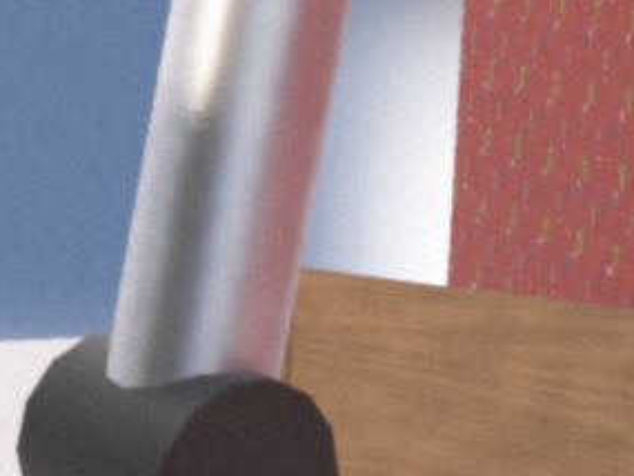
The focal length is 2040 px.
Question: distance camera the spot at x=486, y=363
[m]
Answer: 1.693 metres

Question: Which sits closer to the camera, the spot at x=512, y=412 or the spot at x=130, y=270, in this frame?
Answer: the spot at x=130, y=270

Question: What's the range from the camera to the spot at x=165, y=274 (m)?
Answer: 0.666 metres

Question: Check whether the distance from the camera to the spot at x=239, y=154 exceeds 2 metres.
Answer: nope

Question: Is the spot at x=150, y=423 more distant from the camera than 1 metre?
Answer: nope

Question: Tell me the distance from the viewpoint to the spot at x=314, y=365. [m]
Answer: 1.759 metres

